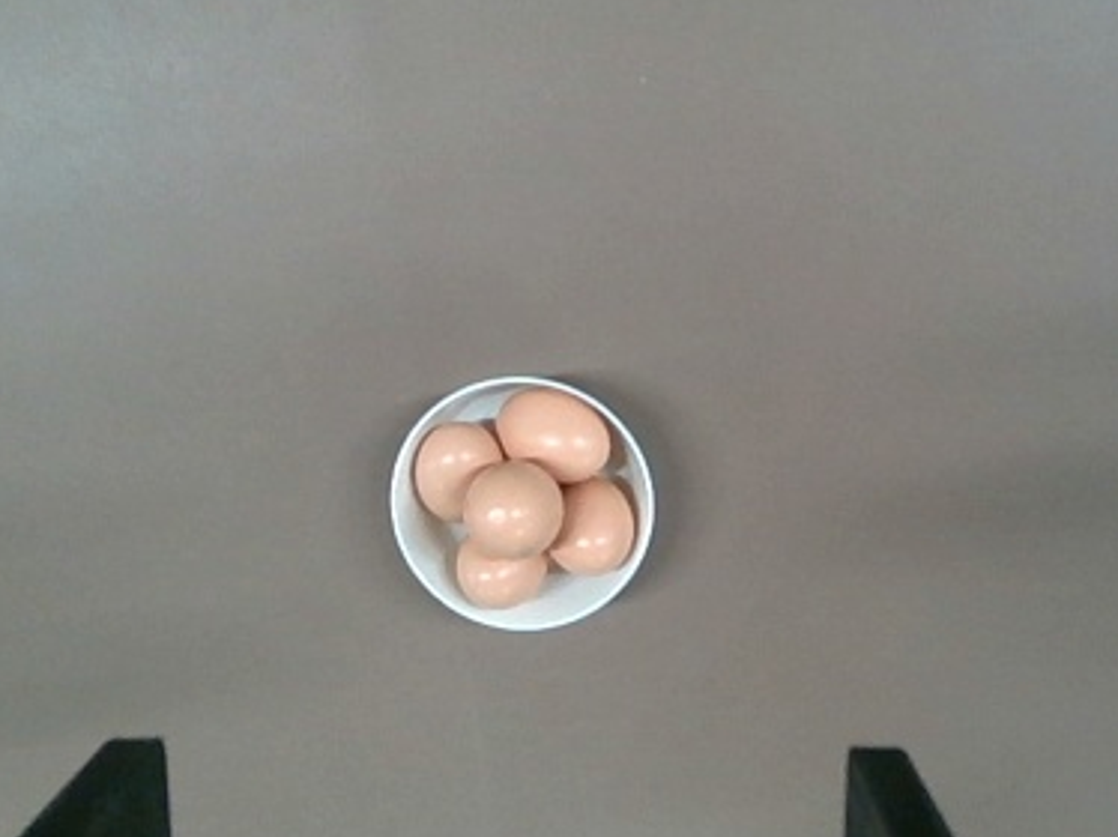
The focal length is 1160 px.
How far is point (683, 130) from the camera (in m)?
0.533
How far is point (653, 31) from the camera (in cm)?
52.5
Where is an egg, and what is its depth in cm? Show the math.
Position in the image: (548, 428)
Opposite edges: (502, 407), (606, 459)
Apparent size = sqrt((606 - 502)^2 + (459 - 407)^2) = 116 px
True size ≈ 5.3 cm
Distance = focal length * true size / apparent size = 1160 * 5.3 / 116 = 53.0 cm
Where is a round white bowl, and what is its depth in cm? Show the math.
Position in the image: (569, 599)
Opposite edges: (393, 503), (653, 503)
Apparent size = 653 - 393 = 260 px
True size ≈ 12.0 cm
Distance = focal length * true size / apparent size = 1160 * 12.0 / 260 = 53.5 cm
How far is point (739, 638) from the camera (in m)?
0.576
